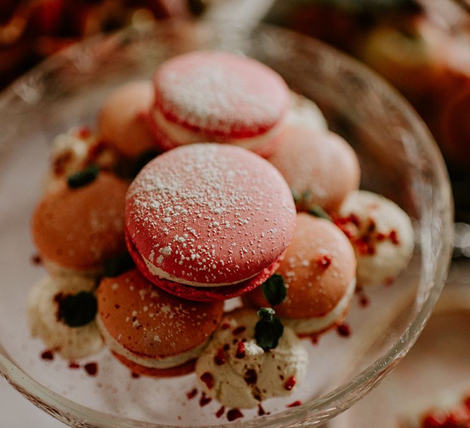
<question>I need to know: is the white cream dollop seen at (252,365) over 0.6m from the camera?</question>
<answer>no</answer>
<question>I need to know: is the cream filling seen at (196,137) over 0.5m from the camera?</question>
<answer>no</answer>
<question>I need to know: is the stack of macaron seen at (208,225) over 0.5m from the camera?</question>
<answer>no</answer>
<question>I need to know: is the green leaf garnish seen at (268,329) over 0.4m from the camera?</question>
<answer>no</answer>
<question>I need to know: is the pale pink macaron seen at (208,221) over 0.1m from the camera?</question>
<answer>yes</answer>
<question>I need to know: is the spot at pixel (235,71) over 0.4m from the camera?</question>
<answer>no</answer>
